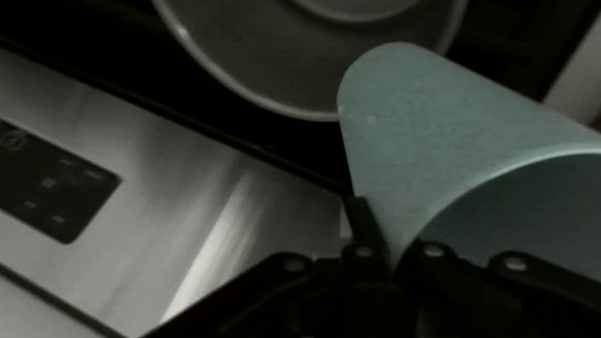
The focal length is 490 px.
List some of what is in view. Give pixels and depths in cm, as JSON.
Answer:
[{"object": "cup", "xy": [453, 123], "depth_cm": 15.5}]

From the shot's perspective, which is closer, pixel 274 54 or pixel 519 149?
pixel 519 149

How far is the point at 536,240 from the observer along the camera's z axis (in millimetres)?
197

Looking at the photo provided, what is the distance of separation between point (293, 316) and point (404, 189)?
0.051m

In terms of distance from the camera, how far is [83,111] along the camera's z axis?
1.503 ft

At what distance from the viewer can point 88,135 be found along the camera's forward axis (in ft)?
1.463

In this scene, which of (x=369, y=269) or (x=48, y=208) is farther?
(x=48, y=208)

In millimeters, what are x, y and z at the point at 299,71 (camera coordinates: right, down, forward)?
(-1, -68, 347)

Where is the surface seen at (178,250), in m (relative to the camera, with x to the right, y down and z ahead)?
(-0.099, 0.066, 0.396)

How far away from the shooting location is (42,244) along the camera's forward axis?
0.398 m

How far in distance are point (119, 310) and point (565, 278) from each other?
1.106 feet

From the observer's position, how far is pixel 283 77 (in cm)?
34.3

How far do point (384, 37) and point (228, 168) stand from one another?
17.1cm

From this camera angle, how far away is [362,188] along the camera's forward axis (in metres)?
0.171

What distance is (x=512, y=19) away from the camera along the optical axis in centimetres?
33.0

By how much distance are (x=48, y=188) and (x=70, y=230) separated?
0.047 m

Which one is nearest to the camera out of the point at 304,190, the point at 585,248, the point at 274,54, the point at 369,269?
the point at 369,269

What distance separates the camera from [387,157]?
164 mm
